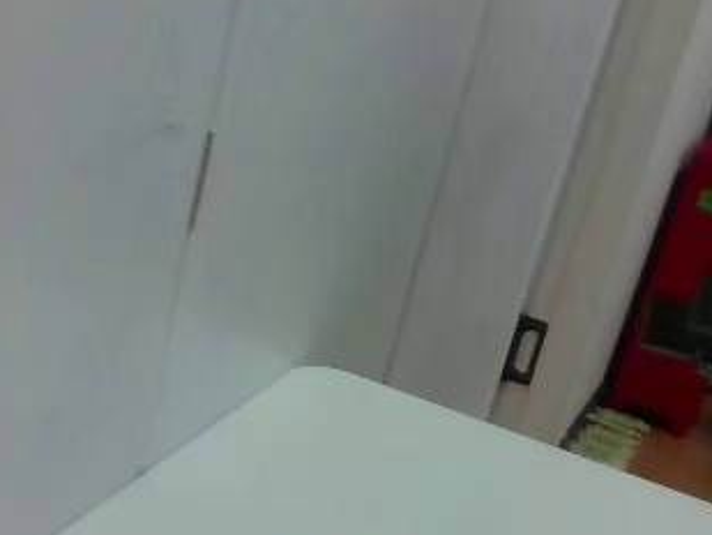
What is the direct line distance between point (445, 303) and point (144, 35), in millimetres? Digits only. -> 615
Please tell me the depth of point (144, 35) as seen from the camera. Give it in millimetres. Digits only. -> 484
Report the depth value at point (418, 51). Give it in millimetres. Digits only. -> 793
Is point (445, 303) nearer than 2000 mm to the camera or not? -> Yes.
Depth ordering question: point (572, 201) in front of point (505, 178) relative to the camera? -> No.
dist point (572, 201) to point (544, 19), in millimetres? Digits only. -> 1225
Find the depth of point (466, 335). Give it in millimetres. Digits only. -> 1184
